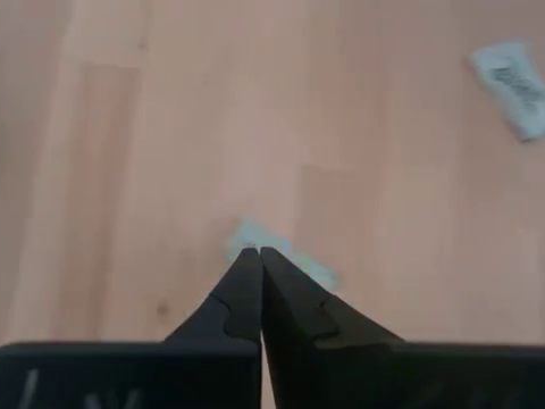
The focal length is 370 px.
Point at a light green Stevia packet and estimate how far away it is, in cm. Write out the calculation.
Pixel: (510, 78)
Edges: (492, 45), (544, 133)
Size in pixels = sqrt((544 - 492)^2 + (133 - 45)^2) = 102 px
Physical size ≈ 6.1 cm
Depth = focal length * physical size / size in pixels = 370 * 6.1 / 102 = 22.1 cm
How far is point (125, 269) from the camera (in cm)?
18.8
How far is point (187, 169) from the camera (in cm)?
19.8
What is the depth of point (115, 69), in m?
0.202
